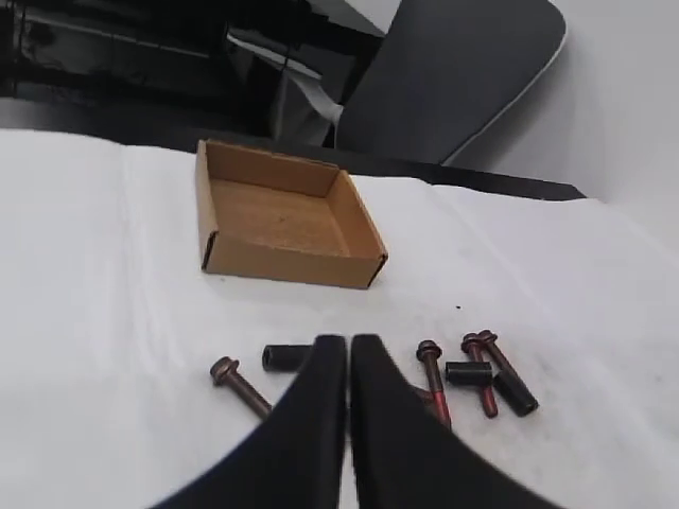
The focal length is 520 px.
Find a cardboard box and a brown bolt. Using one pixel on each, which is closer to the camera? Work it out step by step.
Cardboard box: pixel (281, 216), depth ~ 51.0 cm
Brown bolt: pixel (223, 371), depth ~ 32.3 cm
Depths: 32.3 < 51.0
Closer: brown bolt
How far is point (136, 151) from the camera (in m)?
0.52
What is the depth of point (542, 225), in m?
0.74
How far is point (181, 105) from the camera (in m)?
2.12
